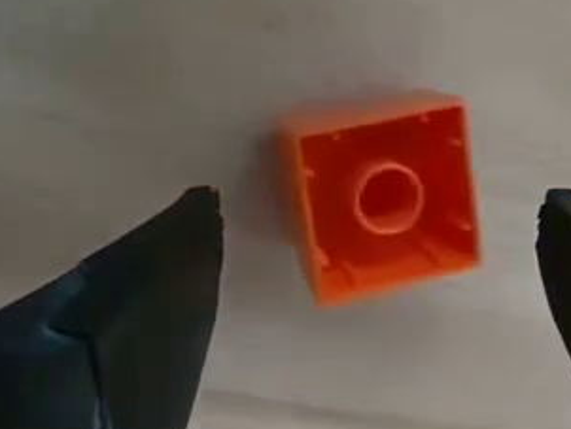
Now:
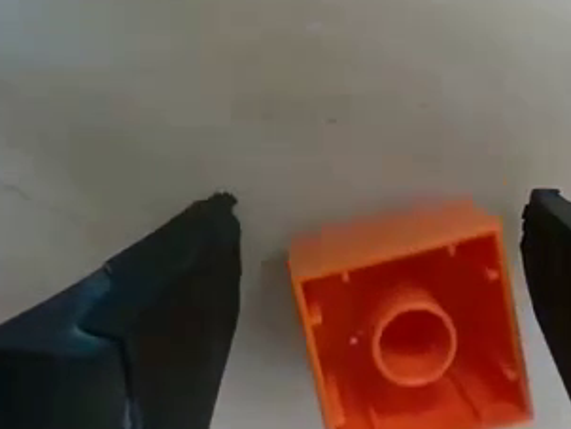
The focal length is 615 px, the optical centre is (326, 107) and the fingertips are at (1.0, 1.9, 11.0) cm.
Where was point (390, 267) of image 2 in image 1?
[371, 130]
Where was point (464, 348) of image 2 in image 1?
[429, 204]
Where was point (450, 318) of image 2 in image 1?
[418, 177]
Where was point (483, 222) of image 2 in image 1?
[447, 98]
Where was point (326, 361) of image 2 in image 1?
[315, 211]
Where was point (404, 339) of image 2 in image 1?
[380, 197]
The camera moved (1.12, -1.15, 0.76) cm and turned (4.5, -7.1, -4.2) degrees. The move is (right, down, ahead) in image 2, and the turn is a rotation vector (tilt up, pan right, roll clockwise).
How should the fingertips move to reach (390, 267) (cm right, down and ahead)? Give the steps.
In image 1: (371, 130)
Lens distortion: small
Without the rotation = (371, 130) rotated by (-4.5, 7.1, 4.2) degrees = (446, 186)
Disparity in y = 186 - 267 = -81 px
Pixels from centre = 186 - 107 = 79 px
Depth = (focal length × move down - pixels from centre × move ahead) / disparity = (615 × (-1.15) - 79 × 0.76) / (-81) = (-707.25 - 60.04) / (-81) = -767.29 / (-81) = 9.5 cm
Right of the camera = (x - centre x) × depth / focal length = (390 - 326) × 9.5 / 615 = 1.0 cm
Down from the camera = (y - centre y) × depth / focal length = (267 - 107) × 9.5 / 615 = 2.5 cm
Offset = (right, down, depth) - fingertips = (1.0, 2.5, 9.5) - (1.0, 1.9, 11.0) = (0.0, 0.6, -1.5) cm
If I closed now, would that point be between the fingertips? yes
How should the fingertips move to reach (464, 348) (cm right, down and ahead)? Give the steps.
In image 1: (429, 204)
Lens distortion: small
Without the rotation = (429, 204) rotated by (-4.5, 7.1, 4.2) degrees = (502, 268)
Disparity in y = 268 - 348 = -80 px
Pixels from centre = 268 - 107 = 161 px
Depth = (focal length × move down - pixels from centre × move ahead) / disparity = (615 × (-1.15) - 161 × 0.76) / (-80) = (-707.25 - 122.36) / (-80) = -829.61 / (-80) = 10.4 cm
Right of the camera = (x - centre x) × depth / focal length = (464 - 326) × 10.4 / 615 = 2.3 cm
Down from the camera = (y - centre y) × depth / focal length = (348 - 107) × 10.4 / 615 = 4.1 cm
Offset = (right, down, depth) - fingertips = (2.3, 4.1, 10.4) - (1.0, 1.9, 11.0) = (1.3, 2.2, -0.6) cm
If I closed now, would that point be between the fingertips? no
